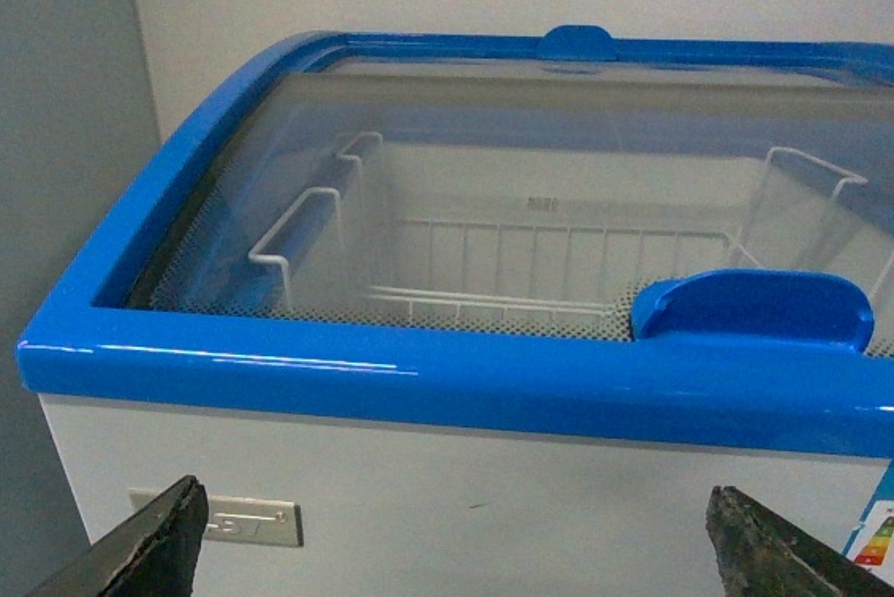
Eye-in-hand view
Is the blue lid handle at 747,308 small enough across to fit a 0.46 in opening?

no

